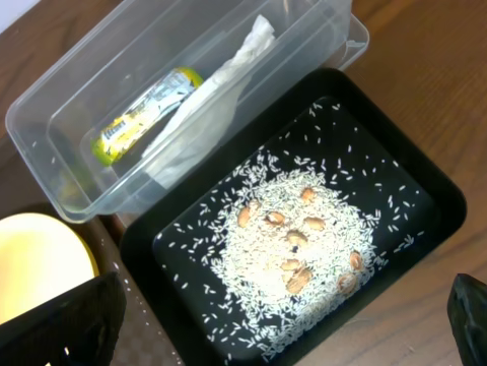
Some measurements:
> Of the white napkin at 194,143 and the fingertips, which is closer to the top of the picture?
the white napkin at 194,143
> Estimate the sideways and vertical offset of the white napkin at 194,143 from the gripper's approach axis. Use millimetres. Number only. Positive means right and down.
-83, +24
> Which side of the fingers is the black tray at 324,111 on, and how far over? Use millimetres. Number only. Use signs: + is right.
+41
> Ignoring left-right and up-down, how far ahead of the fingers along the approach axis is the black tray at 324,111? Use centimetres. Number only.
26.5
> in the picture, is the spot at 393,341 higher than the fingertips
no
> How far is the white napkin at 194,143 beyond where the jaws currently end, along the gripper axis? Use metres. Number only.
0.219
